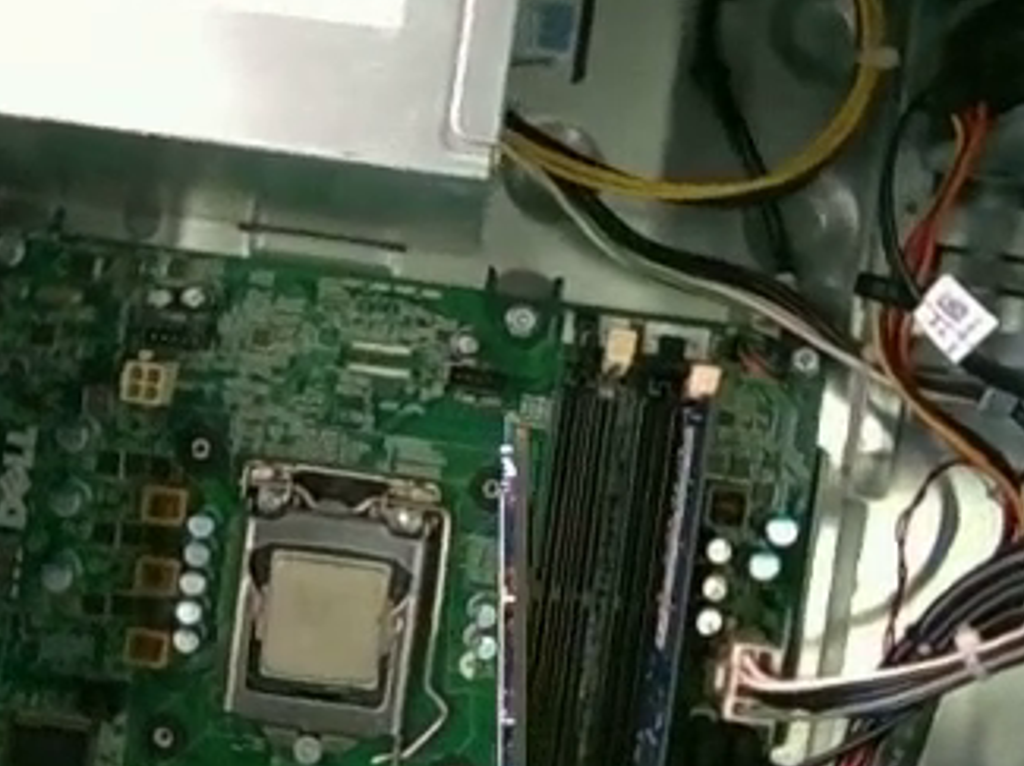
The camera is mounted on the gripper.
For a two-finger grasp, how wide is the processor socket?
Answer:
5.0cm
What is the depth value of the processor socket?
Answer:
31.4cm
